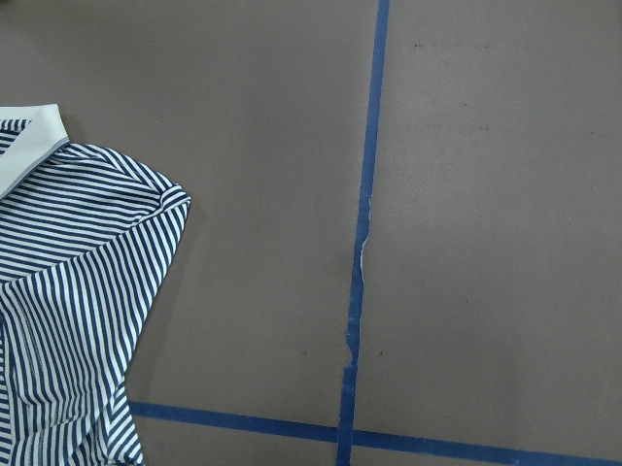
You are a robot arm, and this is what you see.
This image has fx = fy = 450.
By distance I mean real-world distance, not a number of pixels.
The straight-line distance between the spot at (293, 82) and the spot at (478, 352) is 27.0 centimeters.
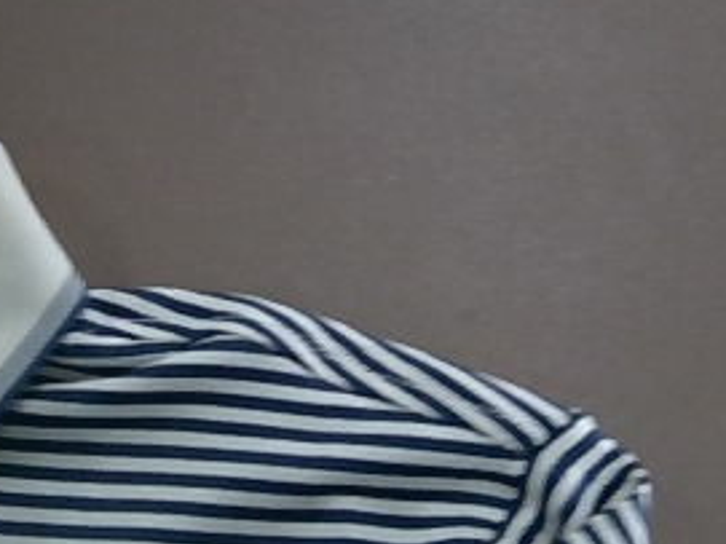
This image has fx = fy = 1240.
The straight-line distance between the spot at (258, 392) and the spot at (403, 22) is 10.8 centimeters.
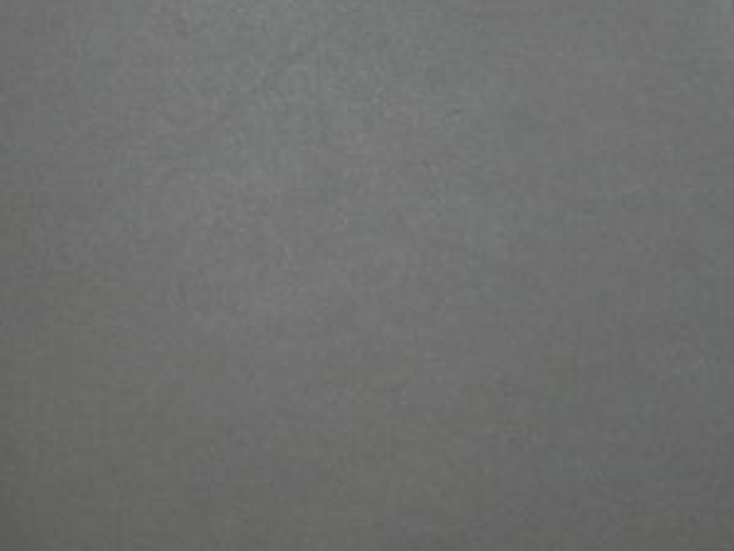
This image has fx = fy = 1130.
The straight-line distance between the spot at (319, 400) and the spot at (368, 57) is 8.2 centimeters.
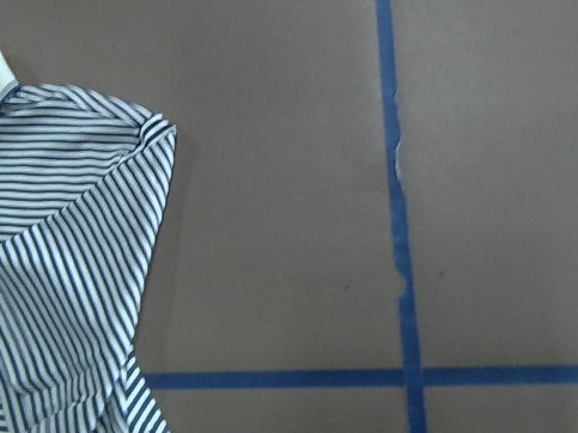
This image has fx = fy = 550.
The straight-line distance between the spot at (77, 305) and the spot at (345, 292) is 16.6 centimeters.
